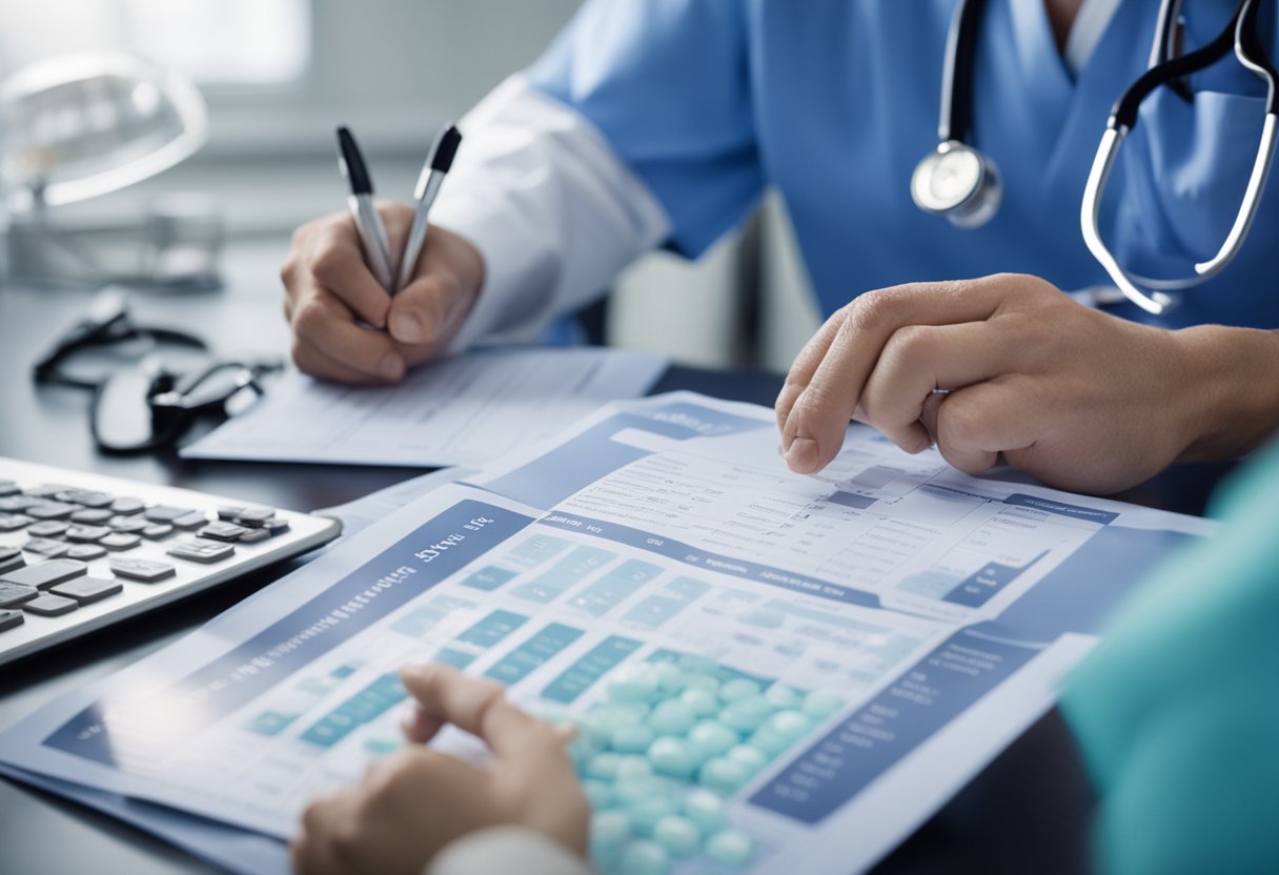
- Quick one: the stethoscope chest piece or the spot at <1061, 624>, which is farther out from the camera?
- The more distant is the stethoscope chest piece.
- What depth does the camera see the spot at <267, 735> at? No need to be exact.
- The depth is 632 mm.
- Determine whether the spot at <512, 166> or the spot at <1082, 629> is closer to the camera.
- That would be the spot at <1082, 629>.
